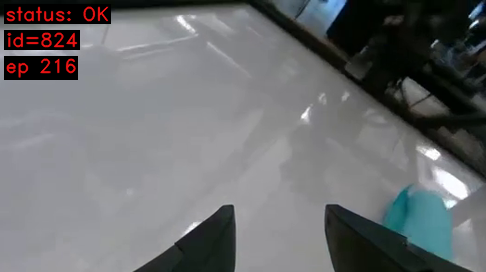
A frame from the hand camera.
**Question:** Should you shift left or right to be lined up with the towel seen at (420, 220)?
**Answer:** Right.

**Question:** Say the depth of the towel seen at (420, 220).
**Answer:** 33.8 centimeters.

